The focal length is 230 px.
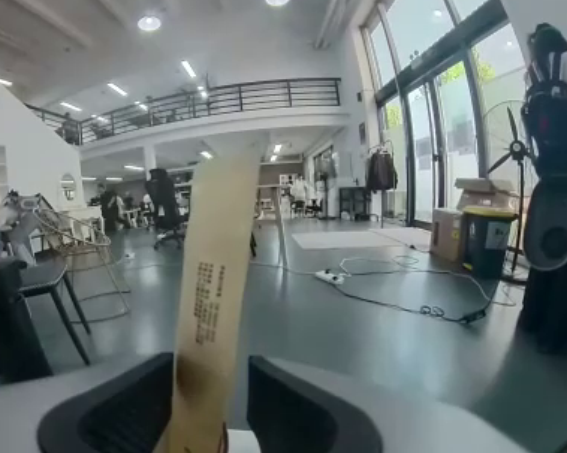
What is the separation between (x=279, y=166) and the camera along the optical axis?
808.8 centimetres

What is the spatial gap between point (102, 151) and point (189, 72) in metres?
3.352

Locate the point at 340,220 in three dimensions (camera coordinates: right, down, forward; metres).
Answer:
(1.304, -0.141, 5.351)

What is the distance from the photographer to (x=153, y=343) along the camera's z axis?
88.5 centimetres

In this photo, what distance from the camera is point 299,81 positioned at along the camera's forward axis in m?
5.577

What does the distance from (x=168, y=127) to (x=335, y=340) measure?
19.692 ft

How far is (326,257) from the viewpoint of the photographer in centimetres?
238.2

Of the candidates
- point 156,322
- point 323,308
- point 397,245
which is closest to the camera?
point 156,322

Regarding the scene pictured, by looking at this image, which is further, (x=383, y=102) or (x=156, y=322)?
(x=383, y=102)

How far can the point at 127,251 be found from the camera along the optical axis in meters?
2.779

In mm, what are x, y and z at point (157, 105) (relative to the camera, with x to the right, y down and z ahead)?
(-3332, -3581, 5354)

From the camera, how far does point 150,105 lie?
5.197 metres

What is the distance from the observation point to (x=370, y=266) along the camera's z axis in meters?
2.062

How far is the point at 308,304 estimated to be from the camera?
4.480 feet

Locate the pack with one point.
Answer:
[213,289]

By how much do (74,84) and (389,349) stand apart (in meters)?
9.029

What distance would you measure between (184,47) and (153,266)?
19.855 feet

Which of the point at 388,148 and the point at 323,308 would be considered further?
the point at 388,148
